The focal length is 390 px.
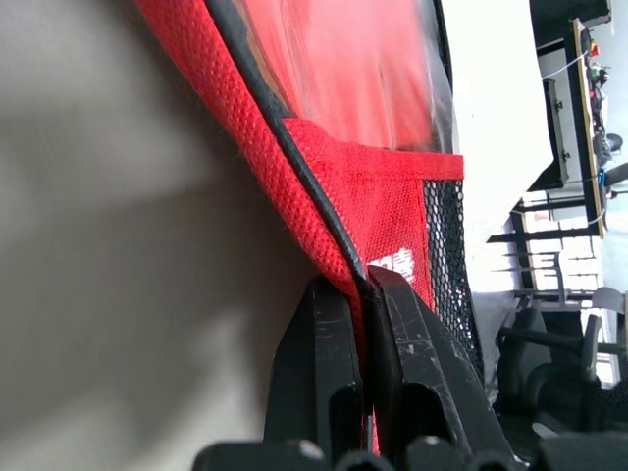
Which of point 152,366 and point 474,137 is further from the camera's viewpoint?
point 474,137

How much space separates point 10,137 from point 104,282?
0.04 meters

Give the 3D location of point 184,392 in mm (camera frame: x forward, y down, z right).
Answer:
(103, 41, -35)

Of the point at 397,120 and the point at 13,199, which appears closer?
the point at 13,199

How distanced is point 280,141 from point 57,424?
76 mm

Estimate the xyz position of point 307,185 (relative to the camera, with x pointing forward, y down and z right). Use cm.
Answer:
(7.1, -0.9, -0.1)

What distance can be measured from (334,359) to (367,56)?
0.13 metres

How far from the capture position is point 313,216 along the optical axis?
73 millimetres

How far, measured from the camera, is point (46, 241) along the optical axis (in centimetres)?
7.9

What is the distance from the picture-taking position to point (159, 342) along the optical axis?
0.321 feet

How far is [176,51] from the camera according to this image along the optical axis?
7.0 centimetres

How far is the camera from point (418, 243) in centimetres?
15.9

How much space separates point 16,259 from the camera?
0.08 meters

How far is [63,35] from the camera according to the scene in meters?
0.08

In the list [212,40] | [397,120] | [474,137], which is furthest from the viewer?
[474,137]

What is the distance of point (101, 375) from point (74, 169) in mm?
47

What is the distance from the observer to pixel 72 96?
82mm

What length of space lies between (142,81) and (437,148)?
16.8 cm

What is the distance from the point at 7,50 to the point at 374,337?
0.297ft

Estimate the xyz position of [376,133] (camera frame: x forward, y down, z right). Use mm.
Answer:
(163, -43, 26)

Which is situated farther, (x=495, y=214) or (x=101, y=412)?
(x=495, y=214)

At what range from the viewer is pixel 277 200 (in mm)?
72

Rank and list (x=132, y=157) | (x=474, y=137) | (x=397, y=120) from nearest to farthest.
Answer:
(x=132, y=157) → (x=397, y=120) → (x=474, y=137)
